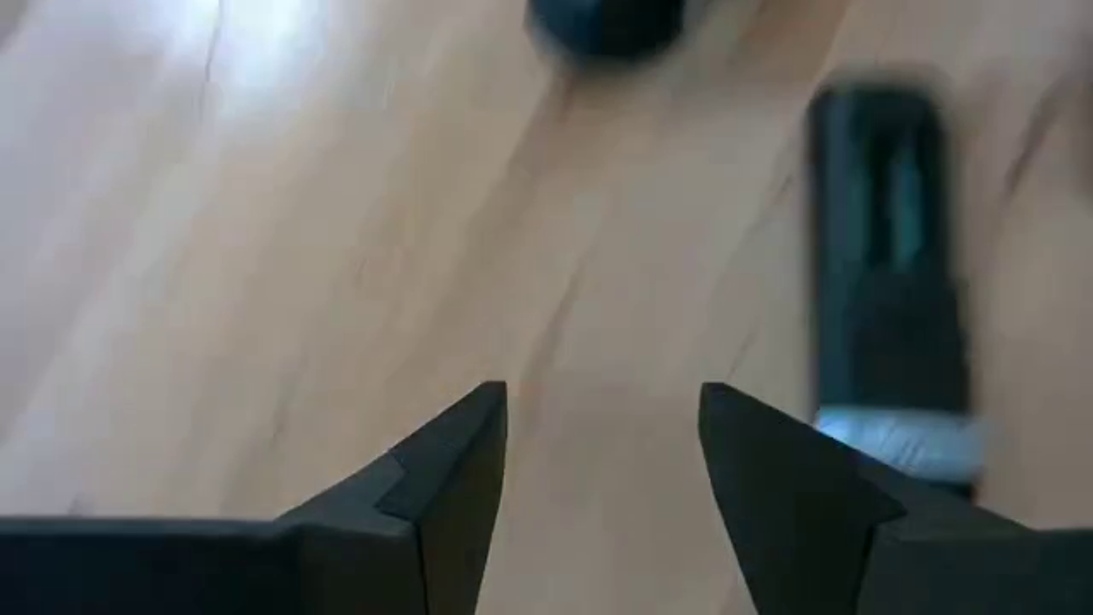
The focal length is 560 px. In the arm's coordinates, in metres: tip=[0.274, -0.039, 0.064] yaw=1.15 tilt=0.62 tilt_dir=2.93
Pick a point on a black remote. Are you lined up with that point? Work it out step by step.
Black remote: at (888, 257)
Going straight down, the gripper lands at: (617, 428)
Gap right in the picture ≈ 0.082 m
Gap up in the picture ≈ 0.047 m
Picture right, in the arm's axes = (cos(yaw), sin(yaw)) = (cos(1.15), sin(1.15)) = (0.408, 0.913)
Picture up, in the arm's axes = (-sin(yaw), cos(yaw)) = (-0.913, 0.408)
Move = gap right * picture right + gap up * picture up = 0.082 * (0.408, 0.913) + 0.047 * (-0.913, 0.408) = (-0.009, 0.094) m
New position = tip + move = (0.274, -0.039) + (-0.009, 0.094) = (0.265, 0.055) m
Length of the move = sqrt((-0.009)^2 + 0.094^2) = 0.094 m
Lined up (within 0.02 m)? 0.094 >= 0.02, so no
